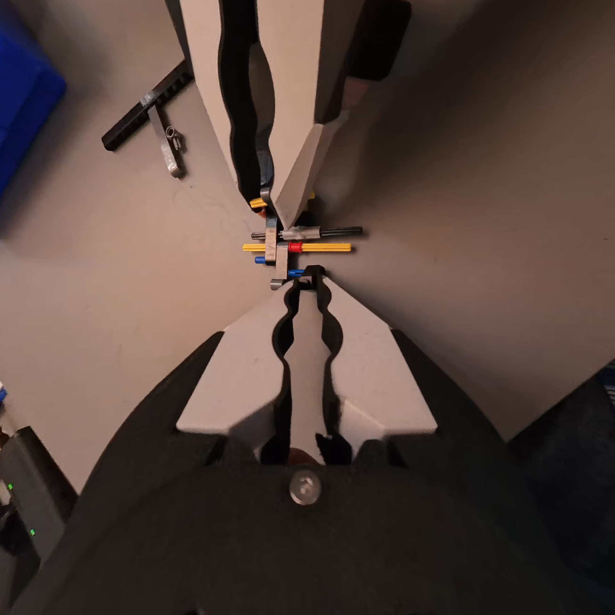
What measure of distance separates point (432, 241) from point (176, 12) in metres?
0.15

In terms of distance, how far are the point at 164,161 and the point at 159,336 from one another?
0.13m

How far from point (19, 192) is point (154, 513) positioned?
0.35 metres

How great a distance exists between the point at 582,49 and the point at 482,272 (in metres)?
0.11

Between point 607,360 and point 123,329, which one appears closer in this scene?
point 607,360

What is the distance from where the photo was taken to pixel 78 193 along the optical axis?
0.738ft

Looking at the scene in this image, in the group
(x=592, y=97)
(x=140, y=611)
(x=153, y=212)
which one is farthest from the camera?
(x=153, y=212)

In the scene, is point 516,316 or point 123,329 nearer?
point 516,316

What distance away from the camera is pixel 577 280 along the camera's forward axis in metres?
0.13

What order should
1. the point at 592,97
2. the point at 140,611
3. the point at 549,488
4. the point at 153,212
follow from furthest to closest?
the point at 153,212 → the point at 549,488 → the point at 592,97 → the point at 140,611

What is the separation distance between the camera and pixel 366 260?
0.16 metres

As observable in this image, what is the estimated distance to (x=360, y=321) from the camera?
0.10m

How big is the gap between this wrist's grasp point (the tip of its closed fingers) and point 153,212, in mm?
144

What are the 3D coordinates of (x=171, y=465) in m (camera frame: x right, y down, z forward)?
(-0.029, 0.034, 0.056)

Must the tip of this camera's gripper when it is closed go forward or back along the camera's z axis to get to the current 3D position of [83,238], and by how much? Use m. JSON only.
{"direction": "forward", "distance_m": 0.074}

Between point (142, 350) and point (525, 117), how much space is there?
0.29 metres

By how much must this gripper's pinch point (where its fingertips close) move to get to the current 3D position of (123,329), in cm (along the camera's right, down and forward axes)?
(-15.5, 3.4, 6.5)

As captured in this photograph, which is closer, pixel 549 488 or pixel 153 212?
pixel 549 488

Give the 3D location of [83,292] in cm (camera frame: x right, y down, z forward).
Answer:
(-19.9, -1.3, 22.9)

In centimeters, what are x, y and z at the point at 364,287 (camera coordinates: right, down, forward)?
(3.5, -1.2, 15.8)

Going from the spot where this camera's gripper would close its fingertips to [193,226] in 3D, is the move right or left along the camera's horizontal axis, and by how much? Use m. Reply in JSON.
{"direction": "left", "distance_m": 0.085}

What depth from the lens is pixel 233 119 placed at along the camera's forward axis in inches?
4.63

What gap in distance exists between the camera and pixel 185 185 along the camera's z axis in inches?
7.59

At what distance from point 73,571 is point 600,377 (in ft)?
0.72

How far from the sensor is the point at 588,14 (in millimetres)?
122

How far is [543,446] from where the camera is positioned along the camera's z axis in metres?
0.15

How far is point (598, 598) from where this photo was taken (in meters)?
0.14
